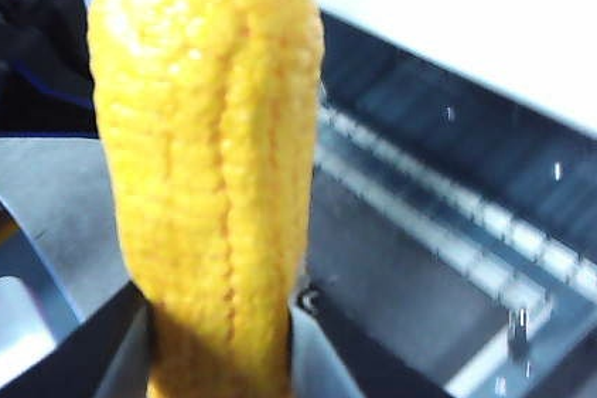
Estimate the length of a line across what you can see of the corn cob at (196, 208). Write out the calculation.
Real span ≈ 3.4 cm
Endpoints: (116, 208), (309, 208)
Span in the image = 309 - 116 = 193 px
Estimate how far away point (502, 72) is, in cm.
31.2
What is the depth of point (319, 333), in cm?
10.0
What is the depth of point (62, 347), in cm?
9.2
